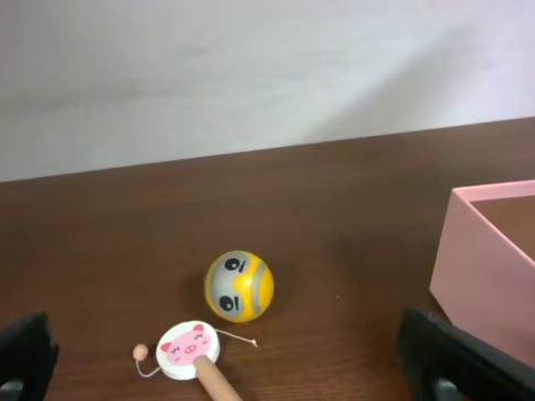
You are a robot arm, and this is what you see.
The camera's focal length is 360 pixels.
(1) Is a 30 cm forward movement of the gripper going to overshoot the pig-faced rattle drum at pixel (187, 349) with the fingertips? (Y/N)
Solution: Y
(2) Is the wooden handle left or right of the fingertips from this viewpoint?
Solution: left
(3) Which side of the image should the pig-faced rattle drum move toward to become horizontally centred?
Solution: right
(4) which way does the yellow face ball move in the image to get to the wooden handle, up or down?
Solution: down
(5) With respect to the image's vertical axis, is the yellow face ball displaced down or up from the pig-faced rattle drum?
Solution: up
